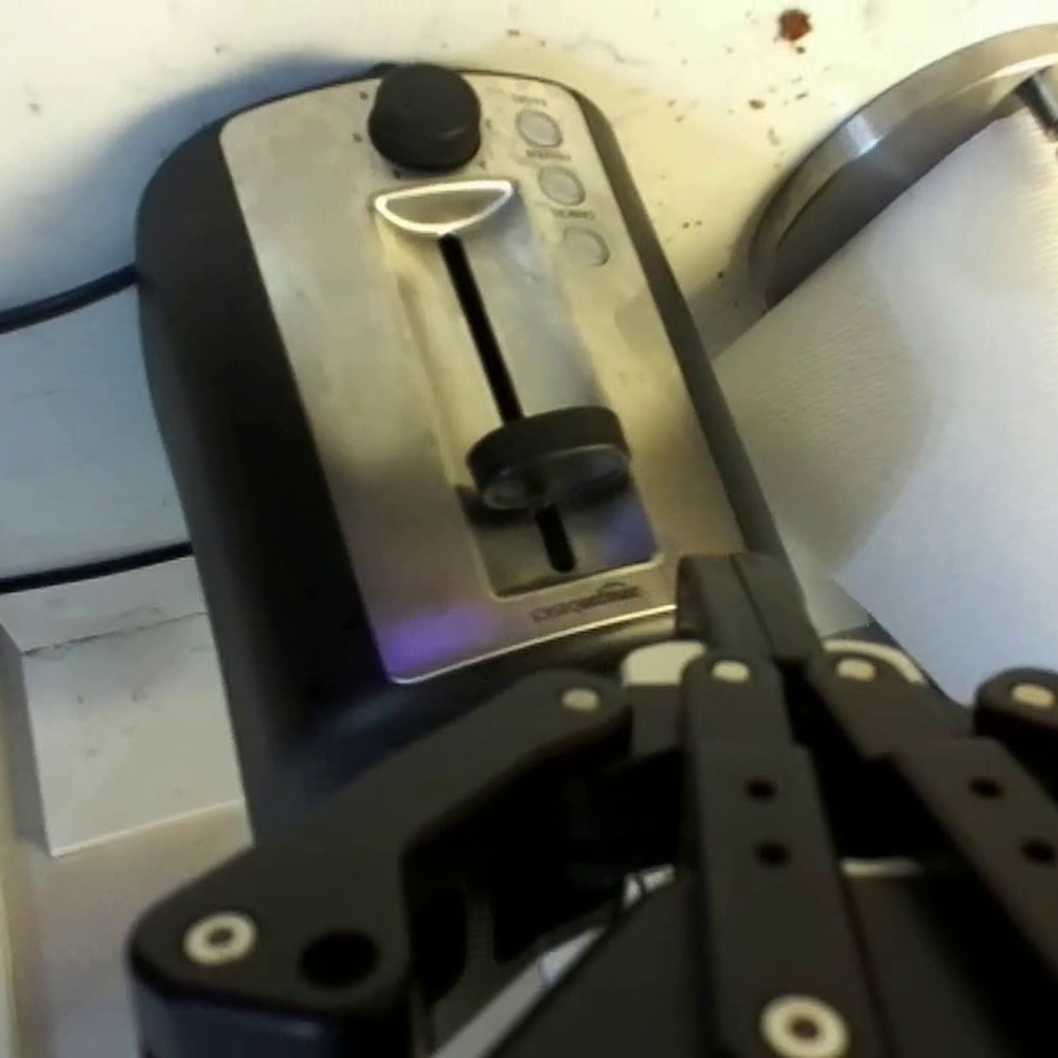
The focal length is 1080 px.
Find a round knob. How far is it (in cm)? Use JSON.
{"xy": [425, 116], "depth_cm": 26.9}
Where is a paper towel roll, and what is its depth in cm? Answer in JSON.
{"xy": [1007, 440], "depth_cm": 38.0}
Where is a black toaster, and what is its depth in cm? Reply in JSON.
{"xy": [221, 396], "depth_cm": 26.8}
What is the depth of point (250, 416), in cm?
26.0
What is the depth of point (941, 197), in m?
0.41
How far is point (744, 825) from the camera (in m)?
0.09
